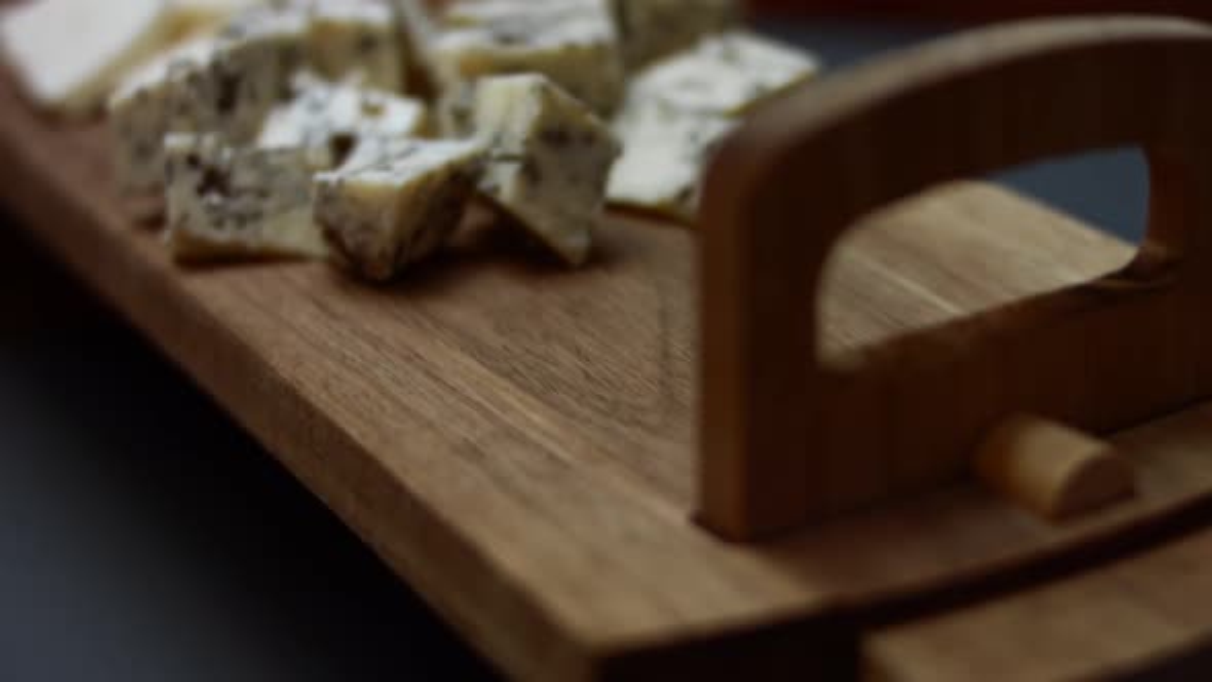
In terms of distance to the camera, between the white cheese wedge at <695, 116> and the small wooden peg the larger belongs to the white cheese wedge.
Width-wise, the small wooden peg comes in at 13 millimeters.
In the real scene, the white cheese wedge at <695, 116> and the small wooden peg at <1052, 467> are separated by 156 millimeters, point to point.
